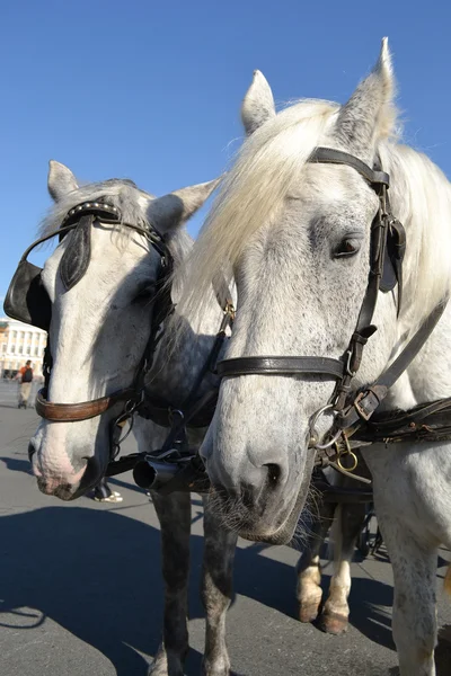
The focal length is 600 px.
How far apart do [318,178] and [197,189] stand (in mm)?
1462

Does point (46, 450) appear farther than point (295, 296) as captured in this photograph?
Yes

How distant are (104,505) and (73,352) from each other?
18.1 feet

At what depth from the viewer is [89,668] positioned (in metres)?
3.28

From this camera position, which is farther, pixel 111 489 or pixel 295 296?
pixel 111 489

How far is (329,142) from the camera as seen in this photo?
5.65ft

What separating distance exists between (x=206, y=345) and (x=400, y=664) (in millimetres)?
1598

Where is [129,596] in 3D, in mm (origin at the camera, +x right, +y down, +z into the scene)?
(-705, 1892, 4359)

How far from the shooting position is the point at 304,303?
4.91ft

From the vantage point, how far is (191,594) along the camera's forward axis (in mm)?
4531

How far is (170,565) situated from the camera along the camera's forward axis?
10.3 ft

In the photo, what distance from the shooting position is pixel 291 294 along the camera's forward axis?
148 centimetres

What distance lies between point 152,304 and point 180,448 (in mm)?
736

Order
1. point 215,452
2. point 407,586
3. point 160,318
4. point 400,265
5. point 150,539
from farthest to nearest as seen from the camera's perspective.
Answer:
point 150,539
point 160,318
point 407,586
point 400,265
point 215,452

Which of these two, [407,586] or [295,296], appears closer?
[295,296]

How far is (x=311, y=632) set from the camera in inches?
151

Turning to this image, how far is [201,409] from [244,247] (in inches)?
53.5

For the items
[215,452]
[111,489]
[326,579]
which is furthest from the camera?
[111,489]

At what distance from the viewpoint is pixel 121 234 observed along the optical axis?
102 inches

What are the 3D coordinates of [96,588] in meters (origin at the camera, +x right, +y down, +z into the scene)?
(-0.97, 1.88, 4.48)

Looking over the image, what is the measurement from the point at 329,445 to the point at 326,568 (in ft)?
13.6

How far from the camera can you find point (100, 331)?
2.40 metres

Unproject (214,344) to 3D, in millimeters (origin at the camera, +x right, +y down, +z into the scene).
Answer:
(-52, 30, 2879)
